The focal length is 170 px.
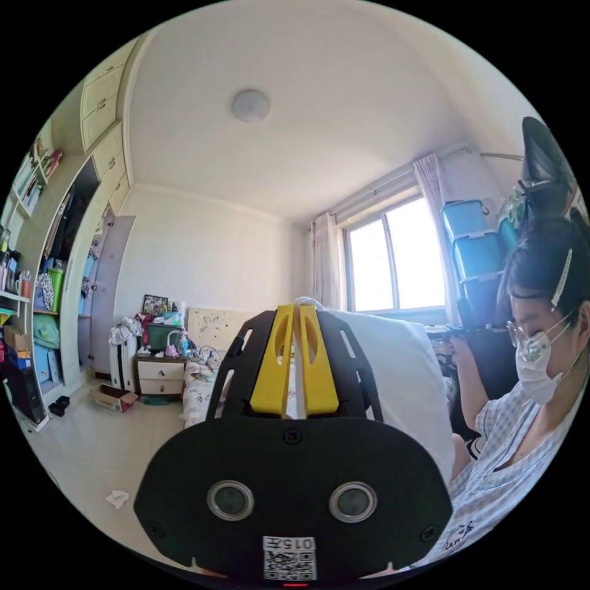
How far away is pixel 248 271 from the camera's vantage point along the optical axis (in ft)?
8.55

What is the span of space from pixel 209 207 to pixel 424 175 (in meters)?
3.03

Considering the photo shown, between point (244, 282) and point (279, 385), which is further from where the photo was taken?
point (244, 282)

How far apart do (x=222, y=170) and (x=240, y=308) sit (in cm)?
201.1

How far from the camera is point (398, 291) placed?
204.3 centimetres

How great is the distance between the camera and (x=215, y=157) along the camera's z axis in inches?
62.02

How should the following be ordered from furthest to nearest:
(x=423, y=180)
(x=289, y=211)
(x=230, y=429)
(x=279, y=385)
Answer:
(x=289, y=211)
(x=423, y=180)
(x=279, y=385)
(x=230, y=429)

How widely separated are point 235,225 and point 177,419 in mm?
2681

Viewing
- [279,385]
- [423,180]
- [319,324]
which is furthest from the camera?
[423,180]

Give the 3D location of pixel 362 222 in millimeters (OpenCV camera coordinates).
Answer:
(1093, -1308, 2602)

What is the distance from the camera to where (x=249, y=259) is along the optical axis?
262.3 centimetres

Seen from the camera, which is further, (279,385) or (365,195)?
(365,195)

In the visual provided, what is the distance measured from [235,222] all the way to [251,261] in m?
0.71

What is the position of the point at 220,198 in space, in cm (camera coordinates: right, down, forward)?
(-126.0, -165.4, 234.7)

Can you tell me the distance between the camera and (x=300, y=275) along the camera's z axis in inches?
126.47

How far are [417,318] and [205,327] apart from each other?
8.706 ft

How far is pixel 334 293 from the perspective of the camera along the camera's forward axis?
2587mm

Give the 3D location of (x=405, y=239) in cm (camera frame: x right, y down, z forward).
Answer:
(144.9, -81.3, 195.8)

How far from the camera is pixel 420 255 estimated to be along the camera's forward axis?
5.875ft

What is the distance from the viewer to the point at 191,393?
0.90 metres

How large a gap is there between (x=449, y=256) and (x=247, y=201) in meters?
2.92

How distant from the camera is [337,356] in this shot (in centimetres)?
8.1

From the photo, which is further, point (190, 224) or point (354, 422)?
point (190, 224)
